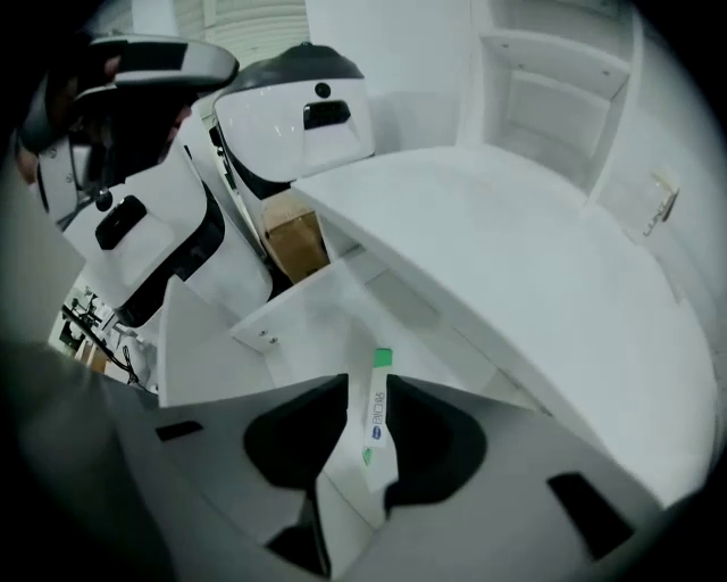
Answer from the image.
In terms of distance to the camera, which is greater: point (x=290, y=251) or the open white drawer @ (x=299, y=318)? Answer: point (x=290, y=251)
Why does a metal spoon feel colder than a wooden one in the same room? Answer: Metal conducts heat away from your hand faster than wood does.
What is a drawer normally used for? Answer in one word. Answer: Storage
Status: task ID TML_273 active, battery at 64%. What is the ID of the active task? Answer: TML_273
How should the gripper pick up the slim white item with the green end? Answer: Close the fingers gently around its middle and lift it straight up so it doesn't hit the sides.
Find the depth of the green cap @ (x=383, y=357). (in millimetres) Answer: about 246mm
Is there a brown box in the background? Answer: Yes, a brown box can be seen behind the white furniture.
